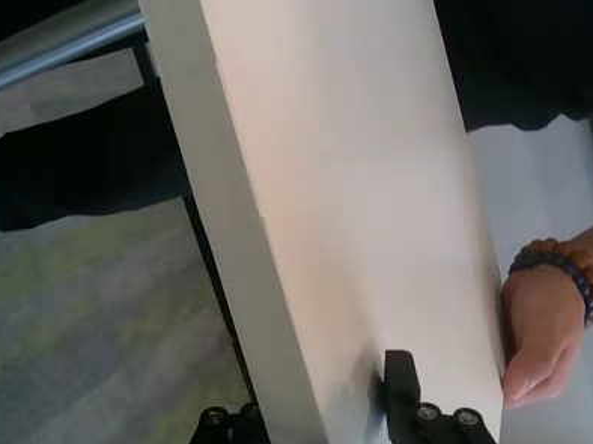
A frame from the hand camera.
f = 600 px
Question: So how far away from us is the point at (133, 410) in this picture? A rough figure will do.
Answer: 125 centimeters

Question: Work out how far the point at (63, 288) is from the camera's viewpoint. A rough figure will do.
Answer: 116 centimeters

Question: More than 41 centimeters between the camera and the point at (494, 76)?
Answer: yes

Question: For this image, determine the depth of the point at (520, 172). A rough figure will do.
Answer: 130 centimeters

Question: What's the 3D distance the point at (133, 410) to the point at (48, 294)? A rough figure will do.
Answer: 32 centimeters

